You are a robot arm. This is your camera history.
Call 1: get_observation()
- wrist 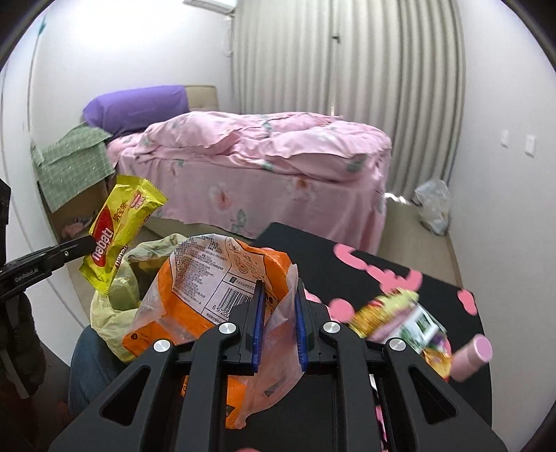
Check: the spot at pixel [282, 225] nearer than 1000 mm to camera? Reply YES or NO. YES
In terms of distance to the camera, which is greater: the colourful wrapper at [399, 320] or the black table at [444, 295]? The black table
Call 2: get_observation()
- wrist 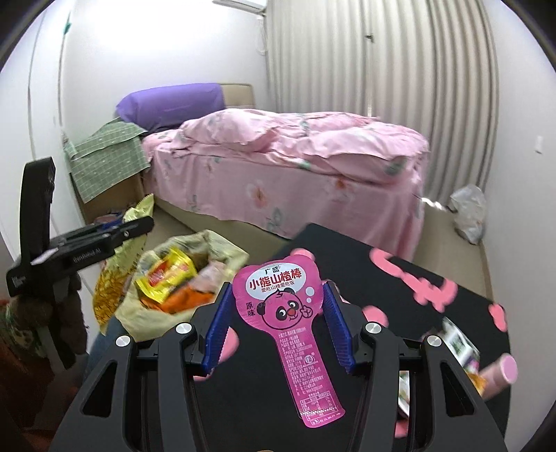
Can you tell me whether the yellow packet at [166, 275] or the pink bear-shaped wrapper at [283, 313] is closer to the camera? The pink bear-shaped wrapper
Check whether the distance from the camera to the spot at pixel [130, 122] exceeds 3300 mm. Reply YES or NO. NO
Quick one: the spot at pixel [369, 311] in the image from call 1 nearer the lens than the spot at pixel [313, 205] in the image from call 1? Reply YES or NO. YES
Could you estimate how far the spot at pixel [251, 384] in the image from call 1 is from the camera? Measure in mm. 89 mm
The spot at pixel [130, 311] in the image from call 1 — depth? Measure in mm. 247 mm
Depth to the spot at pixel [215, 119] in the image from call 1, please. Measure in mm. 672 mm
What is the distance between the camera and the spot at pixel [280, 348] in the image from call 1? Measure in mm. 99 mm
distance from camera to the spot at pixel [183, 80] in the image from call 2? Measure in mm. 1630 mm
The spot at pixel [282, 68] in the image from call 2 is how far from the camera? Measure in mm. 2157 mm
